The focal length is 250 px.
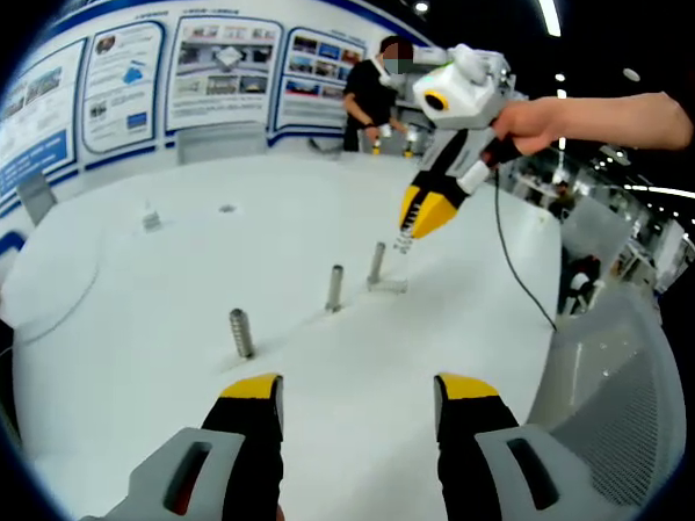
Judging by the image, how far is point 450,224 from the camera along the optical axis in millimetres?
573

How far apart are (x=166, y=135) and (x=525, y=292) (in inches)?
89.71

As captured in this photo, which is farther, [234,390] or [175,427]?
[175,427]

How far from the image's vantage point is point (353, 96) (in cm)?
122.1

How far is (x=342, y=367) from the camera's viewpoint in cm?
21.6

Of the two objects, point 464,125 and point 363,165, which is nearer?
point 464,125

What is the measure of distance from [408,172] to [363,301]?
3.092ft

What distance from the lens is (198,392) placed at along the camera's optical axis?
0.162 metres

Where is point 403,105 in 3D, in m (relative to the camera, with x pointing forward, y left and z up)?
(2.202, -0.581, 1.659)

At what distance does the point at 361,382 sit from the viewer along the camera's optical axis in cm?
20.4

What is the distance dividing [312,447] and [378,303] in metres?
0.188

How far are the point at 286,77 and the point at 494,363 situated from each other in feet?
8.021

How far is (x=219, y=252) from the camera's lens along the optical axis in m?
0.337

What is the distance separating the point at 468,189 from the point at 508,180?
3467 millimetres

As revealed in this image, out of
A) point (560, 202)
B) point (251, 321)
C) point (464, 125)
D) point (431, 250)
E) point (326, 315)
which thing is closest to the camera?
point (464, 125)

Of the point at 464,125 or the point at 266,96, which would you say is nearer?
the point at 464,125

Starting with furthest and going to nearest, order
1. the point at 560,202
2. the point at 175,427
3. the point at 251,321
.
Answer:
the point at 560,202
the point at 251,321
the point at 175,427

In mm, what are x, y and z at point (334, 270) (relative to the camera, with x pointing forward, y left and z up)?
(248, 13, -10)

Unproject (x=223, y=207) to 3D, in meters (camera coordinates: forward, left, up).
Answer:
(0.472, 0.266, 0.114)

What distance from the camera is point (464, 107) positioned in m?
0.168

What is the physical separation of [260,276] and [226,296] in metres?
0.055

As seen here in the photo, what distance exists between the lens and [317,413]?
173mm

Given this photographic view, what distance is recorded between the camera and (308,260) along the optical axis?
355 mm
